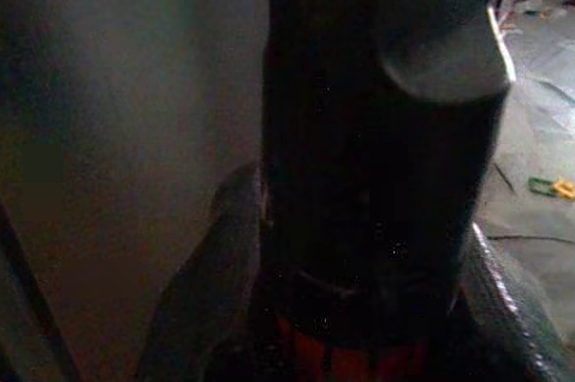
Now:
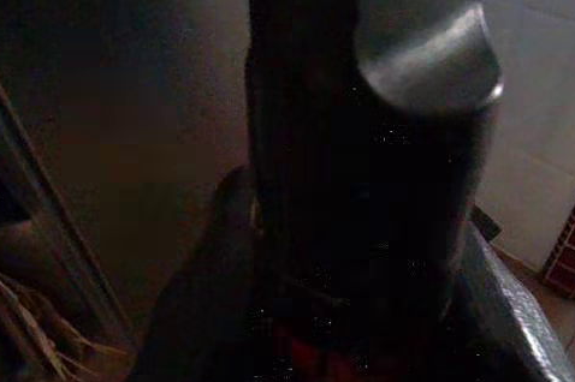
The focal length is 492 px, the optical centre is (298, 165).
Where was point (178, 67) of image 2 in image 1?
[105, 133]
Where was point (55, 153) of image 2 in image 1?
[17, 204]
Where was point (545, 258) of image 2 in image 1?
hidden
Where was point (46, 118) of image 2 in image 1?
[11, 178]
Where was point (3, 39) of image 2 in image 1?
out of view
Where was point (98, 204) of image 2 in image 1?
[46, 245]
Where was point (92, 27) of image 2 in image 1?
[46, 108]
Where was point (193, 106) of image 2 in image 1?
[116, 161]
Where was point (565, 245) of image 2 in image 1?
hidden
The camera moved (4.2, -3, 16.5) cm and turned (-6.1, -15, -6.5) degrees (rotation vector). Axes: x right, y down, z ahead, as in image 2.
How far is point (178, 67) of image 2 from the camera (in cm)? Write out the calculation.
In image 1: (105, 133)
Lens distortion: small
With the camera's turn undone = (105, 133) rotated by (6.1, 15, 6.5) degrees = (248, 70)
Disparity in x = 248 - 178 = 70 px
Pixels from centre = 248 - 298 = -50 px
Depth = (focal length * move right - pixels from centre * move ahead) / disparity = (492 * 4.2 - (-50) * 16.5) / 70 = (2066.4 - (-825)) / 70 = 2891.4 / 70 = 41.3 cm
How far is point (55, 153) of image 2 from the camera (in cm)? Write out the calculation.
In image 1: (17, 204)
Lens distortion: small
With the camera's turn undone = (17, 204) rotated by (6.1, 15, 6.5) degrees = (169, 128)
Disparity in x = 169 - 55 = 114 px
Pixels from centre = 169 - 298 = -129 px
Depth = (focal length * move right - pixels from centre * move ahead) / disparity = (492 * 4.2 - (-129) * 16.5) / 114 = (2066.4 - (-2128.5)) / 114 = 4194.9 / 114 = 36.8 cm
